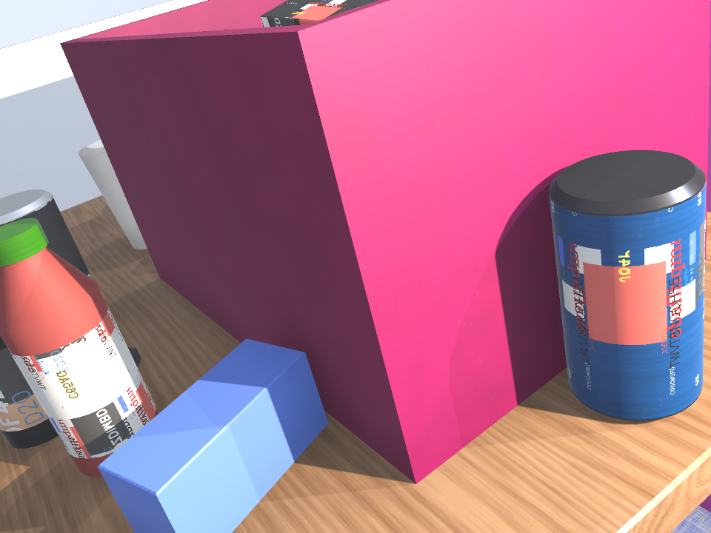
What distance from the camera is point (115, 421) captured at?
1.224 ft

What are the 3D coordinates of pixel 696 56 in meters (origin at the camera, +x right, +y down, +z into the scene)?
(0.193, -0.119, 0.368)

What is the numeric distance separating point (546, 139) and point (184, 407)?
22.5 centimetres

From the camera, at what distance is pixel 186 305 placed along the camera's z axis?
556 mm

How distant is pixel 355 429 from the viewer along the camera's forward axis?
36.0 centimetres

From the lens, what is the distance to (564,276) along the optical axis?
311mm

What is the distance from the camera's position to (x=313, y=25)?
229mm

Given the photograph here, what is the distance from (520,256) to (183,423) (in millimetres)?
187

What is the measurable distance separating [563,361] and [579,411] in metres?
0.04

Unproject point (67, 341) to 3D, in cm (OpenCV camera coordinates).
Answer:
(-15.3, 4.0, 34.6)

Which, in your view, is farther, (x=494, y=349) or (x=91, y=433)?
(x=91, y=433)

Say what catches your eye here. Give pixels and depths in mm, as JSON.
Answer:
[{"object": "can", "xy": [632, 280], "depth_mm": 285}]

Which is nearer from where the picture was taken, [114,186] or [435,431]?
[435,431]

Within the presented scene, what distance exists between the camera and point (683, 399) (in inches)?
12.49

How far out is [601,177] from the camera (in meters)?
0.30

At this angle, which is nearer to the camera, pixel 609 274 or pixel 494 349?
pixel 609 274

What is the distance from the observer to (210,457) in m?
0.31

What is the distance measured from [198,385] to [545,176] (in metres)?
0.21
